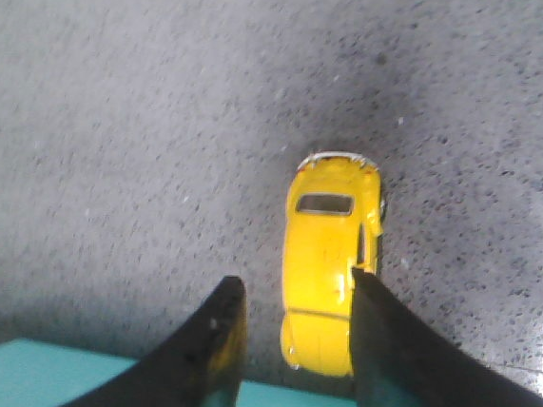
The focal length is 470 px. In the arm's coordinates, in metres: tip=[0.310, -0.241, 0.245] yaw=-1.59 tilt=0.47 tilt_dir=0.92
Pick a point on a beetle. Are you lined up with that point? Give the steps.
Beetle: pixel (326, 264)
Spot straight below the gripper: (371, 258)
Offset right in the picture ≈ -0.018 m
Offset up in the picture ≈ -0.002 m
Picture right, in the arm's axes = (cos(yaw), sin(yaw)) = (cos(-1.59), sin(-1.59)) = (-0.019, -1.000)
Picture up, in the arm's axes = (-sin(yaw), cos(yaw)) = (1.000, -0.019)
Move = offset right · picture right + offset up · picture up = -0.018 · (-0.019, -1.000) + (-0.002) · (1.000, -0.019) = (-0.002, 0.018) m
New position = tip + move = (0.310, -0.241) + (-0.002, 0.018) = (0.308, -0.223) m
Distance to move = √((-0.002)² + 0.018²) = 0.018 m
Lined up (within 0.02 m)? 0.018 < 0.02, so yes
